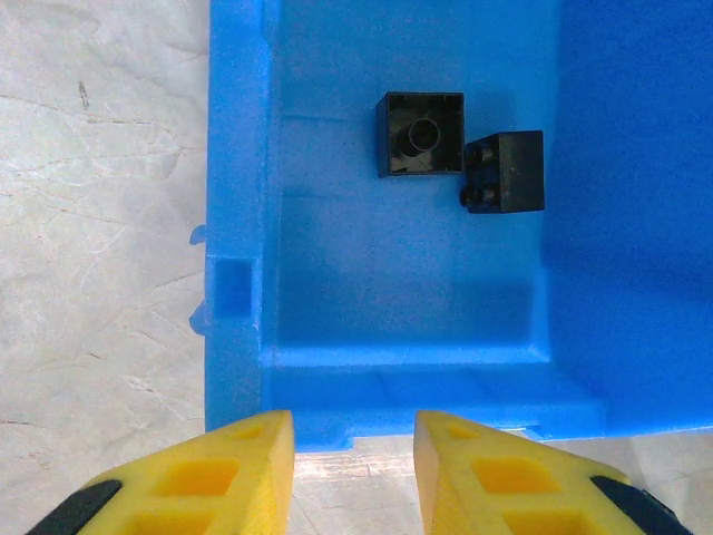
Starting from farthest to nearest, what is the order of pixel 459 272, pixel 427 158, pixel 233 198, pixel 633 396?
pixel 459 272
pixel 427 158
pixel 633 396
pixel 233 198

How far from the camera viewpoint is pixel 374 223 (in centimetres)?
19.6

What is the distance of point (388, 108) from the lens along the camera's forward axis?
6.76 inches

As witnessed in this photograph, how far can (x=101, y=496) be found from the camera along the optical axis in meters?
0.059

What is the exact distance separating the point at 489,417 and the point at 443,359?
48mm

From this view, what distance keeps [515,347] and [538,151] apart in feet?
0.305

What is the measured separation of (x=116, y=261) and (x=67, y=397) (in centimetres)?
6.3

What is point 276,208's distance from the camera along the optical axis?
18.8 cm

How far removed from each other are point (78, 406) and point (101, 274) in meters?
0.059

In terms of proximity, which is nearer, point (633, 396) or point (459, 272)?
point (633, 396)

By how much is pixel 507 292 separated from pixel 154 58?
0.185 m

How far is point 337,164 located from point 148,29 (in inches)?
3.63

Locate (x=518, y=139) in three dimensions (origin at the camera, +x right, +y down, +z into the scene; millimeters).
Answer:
(66, -51, 171)

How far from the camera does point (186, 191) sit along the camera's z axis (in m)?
0.184

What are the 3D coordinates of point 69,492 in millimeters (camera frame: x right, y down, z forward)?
(-125, 99, 192)

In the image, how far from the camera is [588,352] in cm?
17.9

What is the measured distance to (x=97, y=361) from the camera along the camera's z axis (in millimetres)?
187

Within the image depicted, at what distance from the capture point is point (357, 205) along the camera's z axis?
194mm

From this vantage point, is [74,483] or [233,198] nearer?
[233,198]

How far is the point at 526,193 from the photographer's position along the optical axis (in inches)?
6.84

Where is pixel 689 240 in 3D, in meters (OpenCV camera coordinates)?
(0.104, -0.009, 0.133)

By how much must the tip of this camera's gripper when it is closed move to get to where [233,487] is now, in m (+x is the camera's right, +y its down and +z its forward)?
(-0.017, -0.004, -0.031)

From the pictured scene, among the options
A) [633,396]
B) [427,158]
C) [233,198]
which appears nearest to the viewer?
[233,198]

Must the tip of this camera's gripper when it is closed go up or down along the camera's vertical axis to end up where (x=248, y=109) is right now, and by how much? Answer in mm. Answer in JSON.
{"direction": "up", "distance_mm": 74}

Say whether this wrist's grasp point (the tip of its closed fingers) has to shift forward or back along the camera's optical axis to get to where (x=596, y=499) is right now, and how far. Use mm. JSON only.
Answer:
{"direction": "back", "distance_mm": 36}

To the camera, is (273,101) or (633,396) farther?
(273,101)

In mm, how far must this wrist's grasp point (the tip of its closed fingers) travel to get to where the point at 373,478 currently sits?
142
